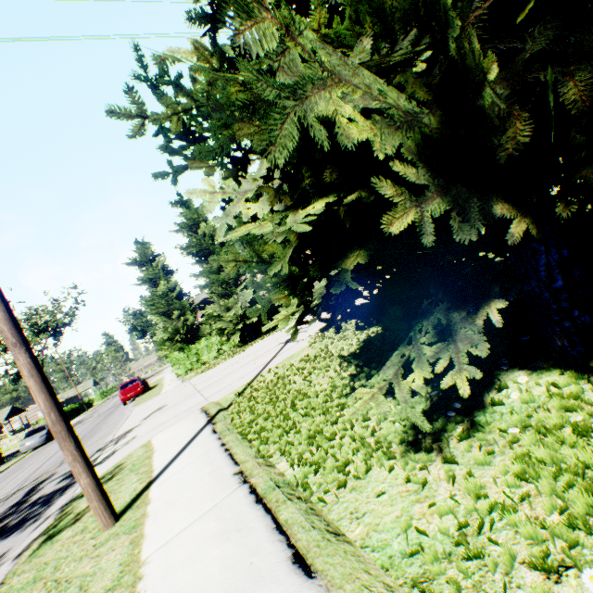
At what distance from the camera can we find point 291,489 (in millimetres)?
2885

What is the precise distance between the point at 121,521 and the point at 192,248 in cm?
1896

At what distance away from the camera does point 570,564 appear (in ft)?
4.58

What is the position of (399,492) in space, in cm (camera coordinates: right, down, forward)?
(79, 151, 228)

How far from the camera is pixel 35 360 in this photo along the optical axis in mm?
3906

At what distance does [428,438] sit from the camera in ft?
8.87

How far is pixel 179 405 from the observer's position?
10.8 meters

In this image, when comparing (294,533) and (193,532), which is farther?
(193,532)

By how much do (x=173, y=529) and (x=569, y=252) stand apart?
4.59m

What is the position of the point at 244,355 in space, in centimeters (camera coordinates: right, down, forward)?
(-289, 325, 1638)

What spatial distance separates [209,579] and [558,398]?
9.84 feet

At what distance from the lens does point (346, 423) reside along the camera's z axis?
3.68 metres

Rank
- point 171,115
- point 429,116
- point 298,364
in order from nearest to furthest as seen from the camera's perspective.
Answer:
point 429,116 < point 171,115 < point 298,364

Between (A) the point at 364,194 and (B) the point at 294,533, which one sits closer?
(A) the point at 364,194

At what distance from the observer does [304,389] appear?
5.67m

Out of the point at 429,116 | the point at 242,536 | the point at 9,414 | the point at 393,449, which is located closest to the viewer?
the point at 429,116

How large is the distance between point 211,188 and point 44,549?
5.56m

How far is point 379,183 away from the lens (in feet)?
3.70

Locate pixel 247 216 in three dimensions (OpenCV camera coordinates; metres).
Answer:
(-0.54, -0.89, 3.30)

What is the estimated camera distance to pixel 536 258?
252cm

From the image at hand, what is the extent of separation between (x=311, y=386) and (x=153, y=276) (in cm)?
2351

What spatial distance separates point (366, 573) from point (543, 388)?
6.94ft

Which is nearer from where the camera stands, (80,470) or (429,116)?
(429,116)
